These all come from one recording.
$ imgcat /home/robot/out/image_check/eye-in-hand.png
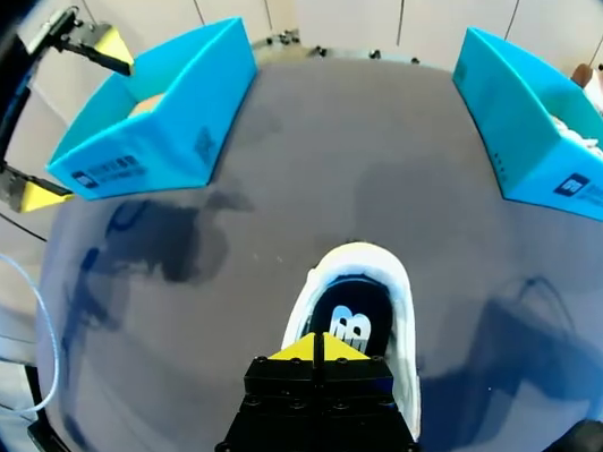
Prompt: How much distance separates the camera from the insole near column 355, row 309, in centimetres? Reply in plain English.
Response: From the look of it, the insole near column 355, row 309 is 13.8 centimeters from the camera.

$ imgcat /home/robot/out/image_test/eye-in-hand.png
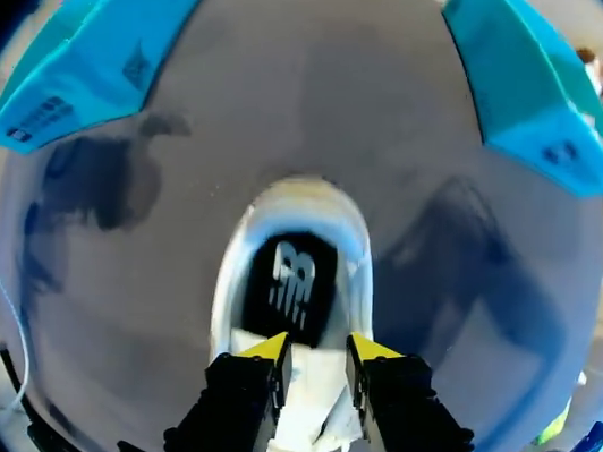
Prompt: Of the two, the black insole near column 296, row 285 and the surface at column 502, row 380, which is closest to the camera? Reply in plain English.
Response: Between the black insole near column 296, row 285 and the surface at column 502, row 380, the one that comes first in depth is the black insole near column 296, row 285.

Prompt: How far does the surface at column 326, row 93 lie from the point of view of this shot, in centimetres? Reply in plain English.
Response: The picture puts the surface at column 326, row 93 at a depth of 21.5 centimeters.

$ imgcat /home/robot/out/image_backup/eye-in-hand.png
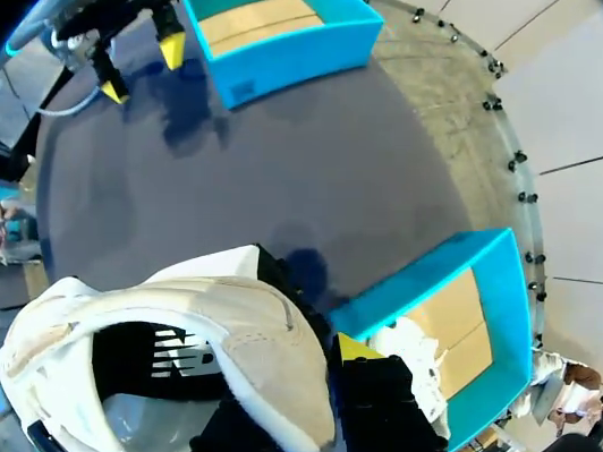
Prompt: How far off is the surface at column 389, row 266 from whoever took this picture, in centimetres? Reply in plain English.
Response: The distance between the lens and the surface at column 389, row 266 is 38.6 centimeters.

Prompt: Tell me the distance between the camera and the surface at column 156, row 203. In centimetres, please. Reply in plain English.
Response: The picture puts the surface at column 156, row 203 at a depth of 37.7 centimeters.

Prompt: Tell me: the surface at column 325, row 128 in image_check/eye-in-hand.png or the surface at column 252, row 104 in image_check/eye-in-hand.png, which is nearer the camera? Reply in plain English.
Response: Looking at the surface at column 325, row 128 in image_check/eye-in-hand.png and the surface at column 252, row 104 in image_check/eye-in-hand.png, what sits nearer the lens is the surface at column 325, row 128 in image_check/eye-in-hand.png.

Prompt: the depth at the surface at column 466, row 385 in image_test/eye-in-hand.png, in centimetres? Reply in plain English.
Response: The distance from the camera to the surface at column 466, row 385 in image_test/eye-in-hand.png is 19.9 centimeters.

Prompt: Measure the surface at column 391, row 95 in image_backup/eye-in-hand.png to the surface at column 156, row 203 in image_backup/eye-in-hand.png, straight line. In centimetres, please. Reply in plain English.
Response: The segment joining the surface at column 391, row 95 in image_backup/eye-in-hand.png and the surface at column 156, row 203 in image_backup/eye-in-hand.png has a length of 49.9 centimeters.

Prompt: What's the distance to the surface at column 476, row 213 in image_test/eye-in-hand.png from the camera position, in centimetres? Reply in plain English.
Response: The camera sees the surface at column 476, row 213 in image_test/eye-in-hand.png at a depth of 21.4 centimeters.

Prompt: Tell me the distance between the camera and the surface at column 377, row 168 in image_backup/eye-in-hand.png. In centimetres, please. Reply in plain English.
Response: The distance between the lens and the surface at column 377, row 168 in image_backup/eye-in-hand.png is 40.0 centimeters.

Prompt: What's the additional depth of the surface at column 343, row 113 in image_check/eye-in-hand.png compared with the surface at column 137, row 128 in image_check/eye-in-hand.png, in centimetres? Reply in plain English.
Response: The offset in depth of the surface at column 343, row 113 in image_check/eye-in-hand.png relative to the surface at column 137, row 128 in image_check/eye-in-hand.png is 13.1 centimeters.

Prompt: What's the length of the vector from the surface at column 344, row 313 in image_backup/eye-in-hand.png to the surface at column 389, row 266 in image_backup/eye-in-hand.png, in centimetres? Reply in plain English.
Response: The surface at column 344, row 313 in image_backup/eye-in-hand.png and the surface at column 389, row 266 in image_backup/eye-in-hand.png are 11.8 centimeters apart.

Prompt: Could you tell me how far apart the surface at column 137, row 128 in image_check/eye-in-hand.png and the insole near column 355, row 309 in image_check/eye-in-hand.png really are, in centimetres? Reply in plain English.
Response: A straight line from the surface at column 137, row 128 in image_check/eye-in-hand.png to the insole near column 355, row 309 in image_check/eye-in-hand.png would be 27.2 centimeters long.

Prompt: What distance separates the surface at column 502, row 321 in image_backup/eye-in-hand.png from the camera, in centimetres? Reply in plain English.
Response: The depth of the surface at column 502, row 321 in image_backup/eye-in-hand.png is 32.4 centimeters.

